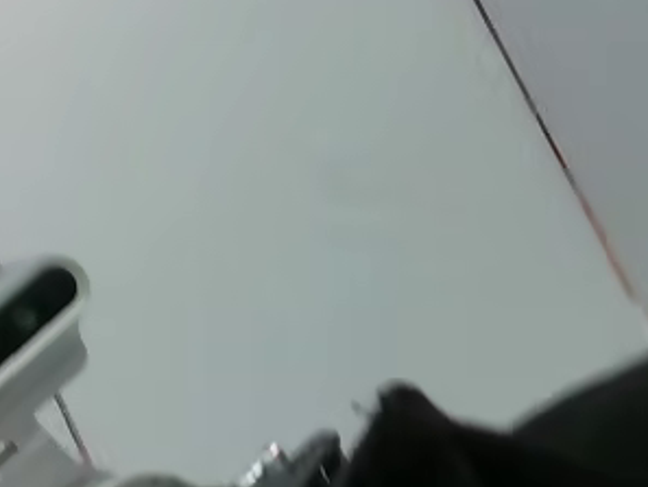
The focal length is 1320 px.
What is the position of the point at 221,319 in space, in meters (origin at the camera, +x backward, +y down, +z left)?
(-0.889, 0.052, 0.069)

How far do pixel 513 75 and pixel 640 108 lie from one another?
126 mm

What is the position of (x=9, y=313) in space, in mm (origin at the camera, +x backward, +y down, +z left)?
(-470, 25, 111)

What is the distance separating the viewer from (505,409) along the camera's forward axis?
3.088 ft

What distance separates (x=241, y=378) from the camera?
2.896ft

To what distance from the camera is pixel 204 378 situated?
2.867 feet

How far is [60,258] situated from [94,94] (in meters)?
0.438

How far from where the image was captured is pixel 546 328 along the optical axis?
97.0 centimetres

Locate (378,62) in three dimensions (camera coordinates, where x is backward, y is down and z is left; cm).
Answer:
(-98.3, -13.5, -4.1)

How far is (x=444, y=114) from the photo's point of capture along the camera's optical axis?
3.247ft

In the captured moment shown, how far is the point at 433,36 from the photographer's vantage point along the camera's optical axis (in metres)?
1.005

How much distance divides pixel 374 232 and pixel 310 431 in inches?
6.02

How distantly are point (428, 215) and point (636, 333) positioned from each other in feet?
0.605

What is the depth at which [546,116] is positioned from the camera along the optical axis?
98.7 centimetres

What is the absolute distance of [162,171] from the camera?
2.966ft

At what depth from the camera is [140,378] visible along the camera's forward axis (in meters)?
0.860

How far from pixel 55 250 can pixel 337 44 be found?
0.862ft

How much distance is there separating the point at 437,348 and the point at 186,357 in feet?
0.602
